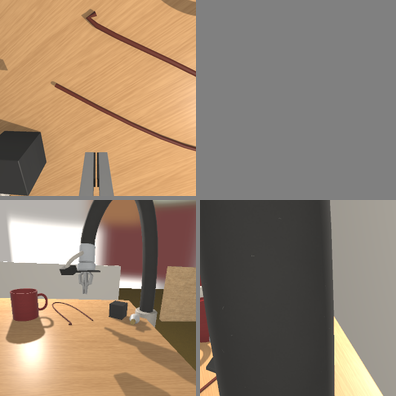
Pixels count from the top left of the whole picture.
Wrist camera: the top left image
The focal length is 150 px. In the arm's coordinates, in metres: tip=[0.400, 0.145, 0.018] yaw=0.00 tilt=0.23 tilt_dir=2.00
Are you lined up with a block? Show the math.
Block: pixel (13, 163)
Going straight down, the gripper lands at: (102, 105)
Gap right in the image ≈ -0.096 m
Gap up in the image ≈ -0.048 m
Image right, in the arm's axes = (cos(yaw), sin(yaw)) = (cos(0.00), sin(0.00)) = (1.000, 0.000)
Image up, in the arm's axes = (-sin(yaw), cos(yaw)) = (0.000, 1.000)
Move = gap right · image right + gap up · image up = -0.096 · (1.000, 0.000) + (-0.048) · (0.000, 1.000) = (-0.096, -0.048) m
New position = tip + move = (0.400, 0.145) + (-0.096, -0.048) = (0.304, 0.097) m
Distance to move = √((-0.096)² + (-0.048)²) = 0.107 m
Lined up (within 0.02 m)? 0.107 ≥ 0.02, so no
